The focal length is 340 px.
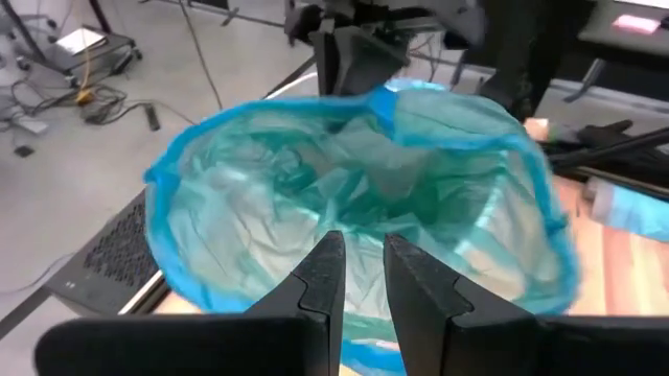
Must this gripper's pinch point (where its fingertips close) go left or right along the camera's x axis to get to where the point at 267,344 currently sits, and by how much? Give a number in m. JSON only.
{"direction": "left", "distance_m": 0.017}

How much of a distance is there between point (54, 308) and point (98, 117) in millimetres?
1345

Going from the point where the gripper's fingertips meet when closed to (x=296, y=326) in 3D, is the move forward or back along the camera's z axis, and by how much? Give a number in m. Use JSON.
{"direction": "back", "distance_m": 0.075}

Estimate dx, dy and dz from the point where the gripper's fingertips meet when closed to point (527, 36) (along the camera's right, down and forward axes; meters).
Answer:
(0.285, -0.262, 0.412)

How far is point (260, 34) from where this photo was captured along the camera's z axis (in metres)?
3.062

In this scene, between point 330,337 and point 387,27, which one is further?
point 387,27

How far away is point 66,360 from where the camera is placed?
0.115 ft

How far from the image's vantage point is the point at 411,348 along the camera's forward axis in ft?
0.260

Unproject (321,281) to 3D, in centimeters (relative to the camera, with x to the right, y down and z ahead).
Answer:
(-0.3, 1.9, 7.1)

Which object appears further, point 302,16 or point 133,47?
point 133,47

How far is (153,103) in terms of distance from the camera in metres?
2.256

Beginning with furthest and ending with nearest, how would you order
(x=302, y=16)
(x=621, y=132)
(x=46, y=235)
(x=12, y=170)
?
(x=12, y=170) > (x=46, y=235) > (x=621, y=132) > (x=302, y=16)

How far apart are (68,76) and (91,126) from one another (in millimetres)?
580

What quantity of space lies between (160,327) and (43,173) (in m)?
2.325

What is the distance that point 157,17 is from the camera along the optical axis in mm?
3299

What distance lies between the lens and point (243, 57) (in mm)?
2736

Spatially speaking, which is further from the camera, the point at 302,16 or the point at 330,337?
the point at 302,16

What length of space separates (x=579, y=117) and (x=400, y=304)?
265.6 cm

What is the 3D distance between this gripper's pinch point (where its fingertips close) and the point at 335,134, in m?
0.169

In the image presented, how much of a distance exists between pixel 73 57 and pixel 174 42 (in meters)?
0.785

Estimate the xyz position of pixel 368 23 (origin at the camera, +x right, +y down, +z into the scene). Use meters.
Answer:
(0.023, -0.125, 0.249)

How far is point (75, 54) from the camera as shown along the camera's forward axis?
2.391 meters

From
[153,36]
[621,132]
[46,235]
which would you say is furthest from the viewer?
[153,36]

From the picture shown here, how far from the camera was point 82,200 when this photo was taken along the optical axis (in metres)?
1.650

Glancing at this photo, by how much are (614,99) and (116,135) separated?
10.757 ft

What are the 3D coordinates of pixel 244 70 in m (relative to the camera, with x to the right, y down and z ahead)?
(-0.719, -0.938, 2.600)

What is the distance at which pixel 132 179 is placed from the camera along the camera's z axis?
5.761 ft
